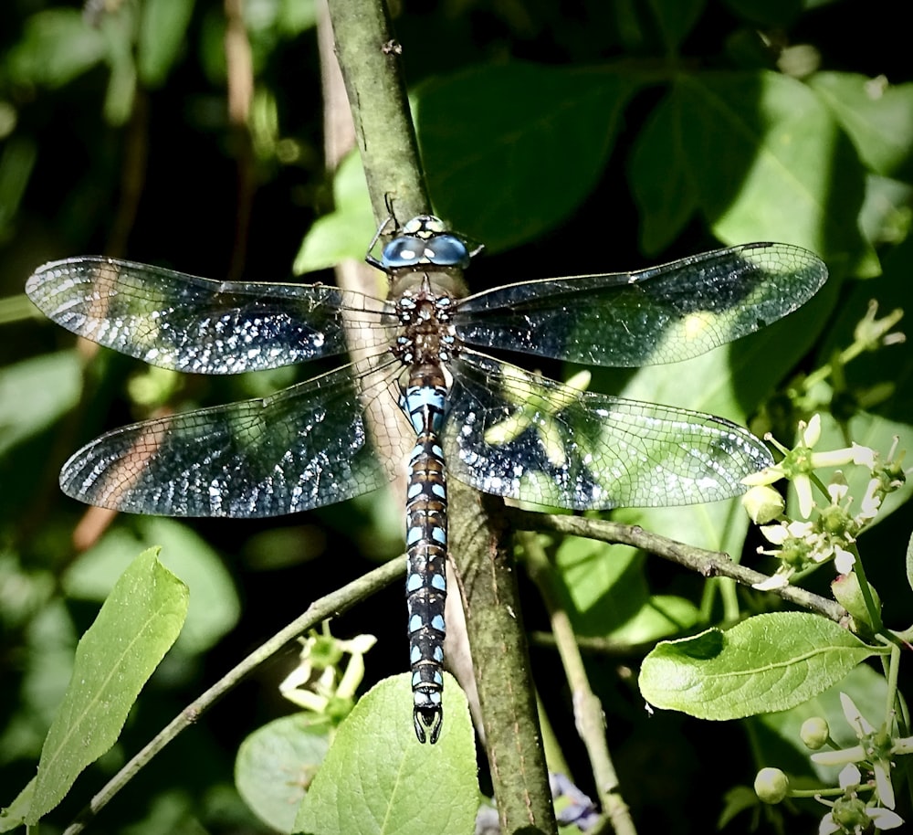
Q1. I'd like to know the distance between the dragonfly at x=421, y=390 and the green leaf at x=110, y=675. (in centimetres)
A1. 6.2 centimeters

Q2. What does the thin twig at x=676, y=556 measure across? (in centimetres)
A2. 0.2 centimeters

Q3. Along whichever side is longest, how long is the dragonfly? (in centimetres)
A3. 9.6 centimeters

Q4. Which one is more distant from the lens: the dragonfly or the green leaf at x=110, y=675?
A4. The dragonfly

